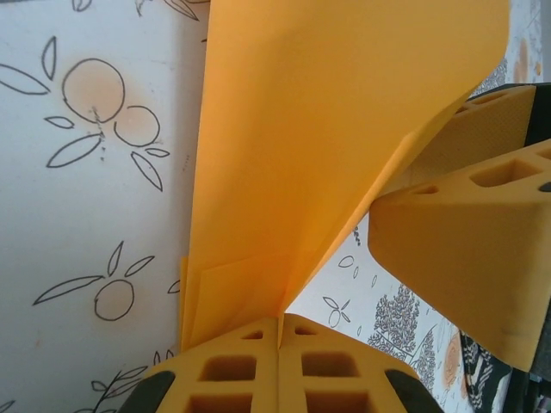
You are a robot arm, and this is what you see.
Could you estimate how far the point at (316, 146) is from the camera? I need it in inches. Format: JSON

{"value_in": 3.7}

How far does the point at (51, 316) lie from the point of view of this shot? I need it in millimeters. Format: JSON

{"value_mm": 62}

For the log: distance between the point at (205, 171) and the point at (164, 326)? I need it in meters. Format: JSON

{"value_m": 0.037}

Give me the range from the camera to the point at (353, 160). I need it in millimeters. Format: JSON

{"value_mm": 93}

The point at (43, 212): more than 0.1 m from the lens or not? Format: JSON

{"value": false}

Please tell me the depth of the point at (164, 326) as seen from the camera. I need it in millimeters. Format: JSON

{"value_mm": 77}

